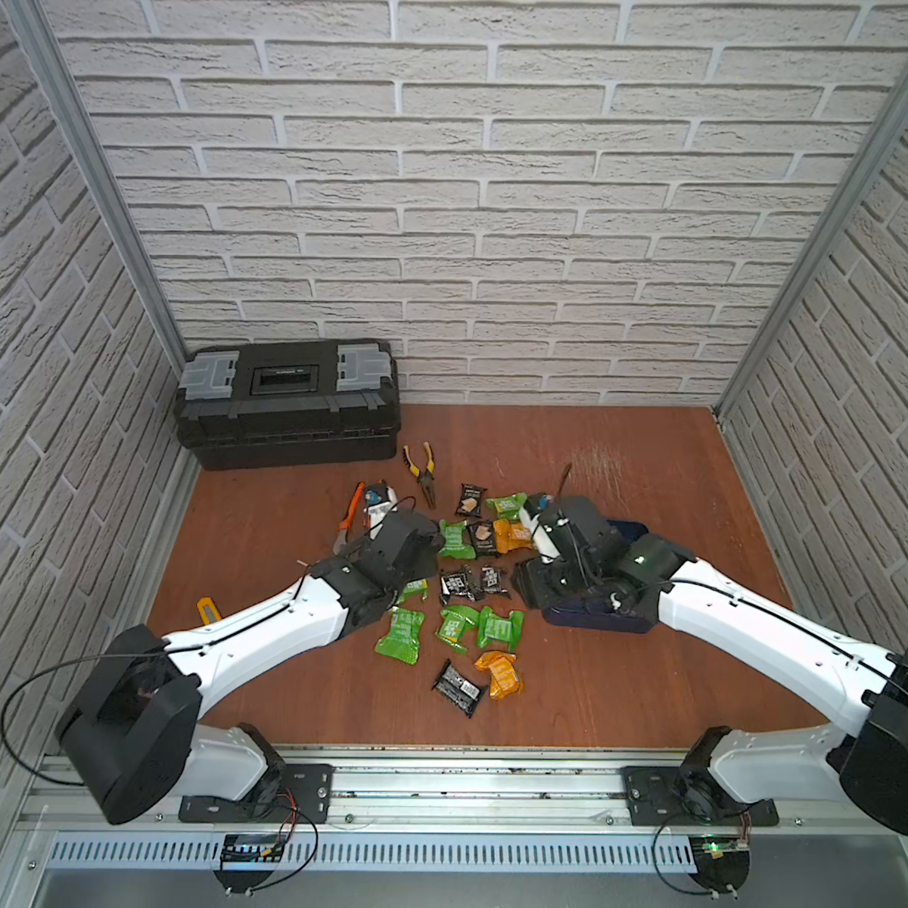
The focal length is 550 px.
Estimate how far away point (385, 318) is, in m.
1.101
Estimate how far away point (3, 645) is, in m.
0.699
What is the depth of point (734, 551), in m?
1.008
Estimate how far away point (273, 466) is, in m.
1.129
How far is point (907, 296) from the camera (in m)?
0.784
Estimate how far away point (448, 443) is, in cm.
117.3
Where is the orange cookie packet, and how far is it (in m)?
(502, 668), 0.855 m
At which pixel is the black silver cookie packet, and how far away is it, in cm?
(450, 586), 93.6 cm
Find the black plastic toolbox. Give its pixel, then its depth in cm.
(272, 403), 99.4 cm
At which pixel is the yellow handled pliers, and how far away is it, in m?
(431, 462), 1.116 m
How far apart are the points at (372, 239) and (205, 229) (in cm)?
29.1
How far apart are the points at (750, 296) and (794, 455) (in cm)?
31.5
